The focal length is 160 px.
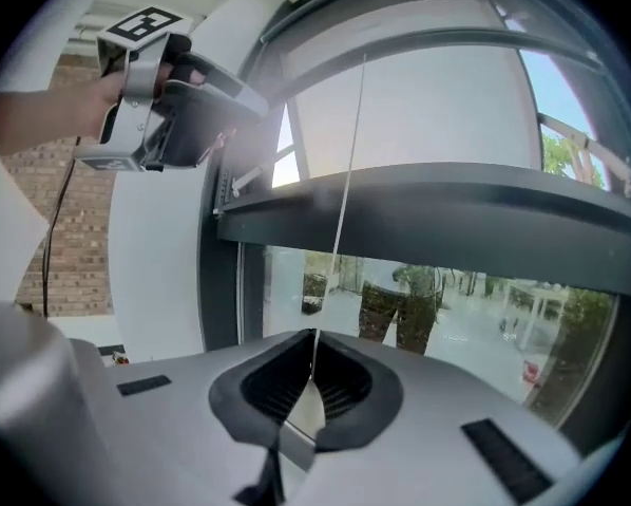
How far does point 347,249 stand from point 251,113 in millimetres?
182

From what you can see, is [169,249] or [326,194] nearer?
[326,194]

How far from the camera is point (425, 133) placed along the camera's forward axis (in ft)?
1.105

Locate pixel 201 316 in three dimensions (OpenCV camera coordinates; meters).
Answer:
(-0.350, 0.195, 0.407)

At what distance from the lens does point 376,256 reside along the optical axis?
166mm

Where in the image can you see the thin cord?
(350, 158)

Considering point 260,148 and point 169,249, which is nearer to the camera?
point 169,249

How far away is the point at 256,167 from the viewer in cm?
46.6

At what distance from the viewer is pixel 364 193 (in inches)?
6.52

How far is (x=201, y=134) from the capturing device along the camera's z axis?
11.4 cm

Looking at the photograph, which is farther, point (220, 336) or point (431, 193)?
point (220, 336)

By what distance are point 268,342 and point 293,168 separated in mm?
649

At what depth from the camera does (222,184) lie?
0.374m

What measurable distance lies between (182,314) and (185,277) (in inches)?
4.66

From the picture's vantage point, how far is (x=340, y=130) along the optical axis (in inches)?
18.57

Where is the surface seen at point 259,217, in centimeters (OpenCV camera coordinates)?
(-10.6, -6.7, 28.5)

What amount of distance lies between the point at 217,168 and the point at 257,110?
0.356m

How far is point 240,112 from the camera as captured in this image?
0.116 m
